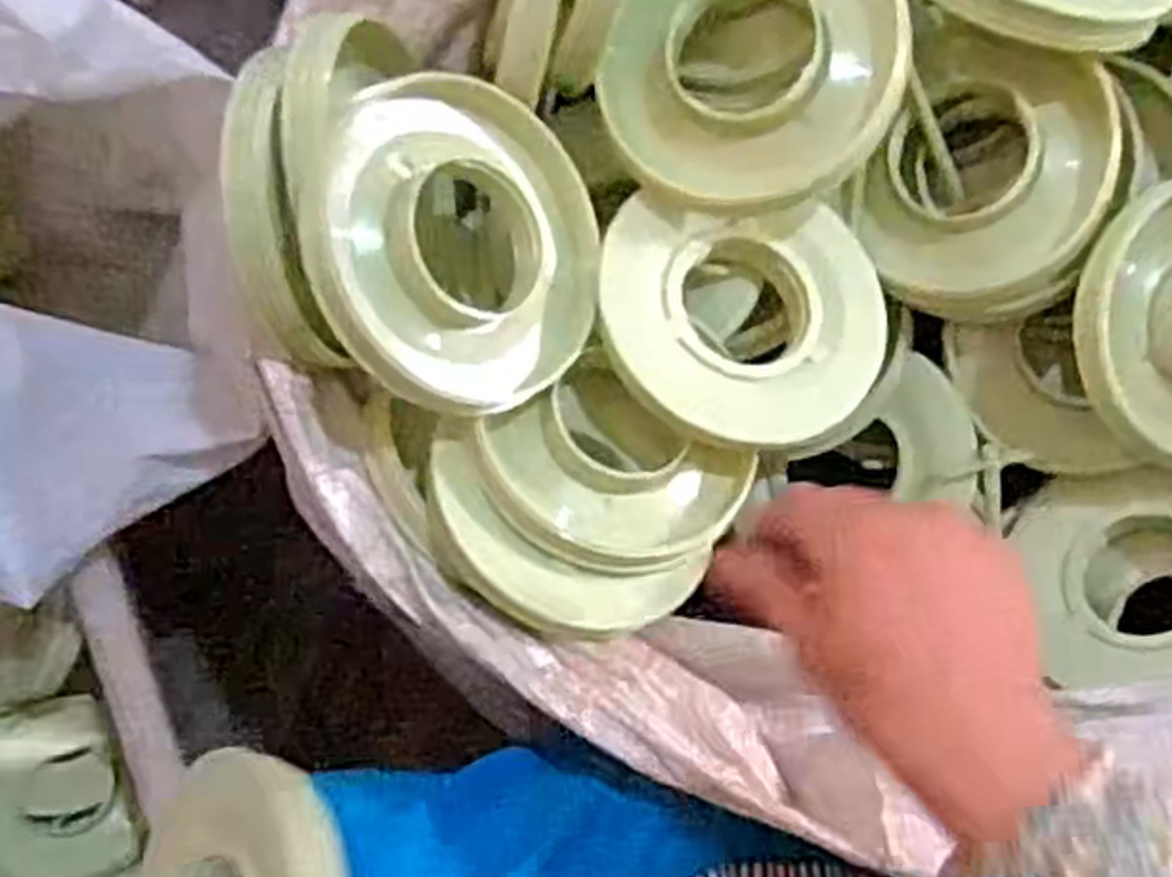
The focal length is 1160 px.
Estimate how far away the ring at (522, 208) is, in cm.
46.8
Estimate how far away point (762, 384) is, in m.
0.49
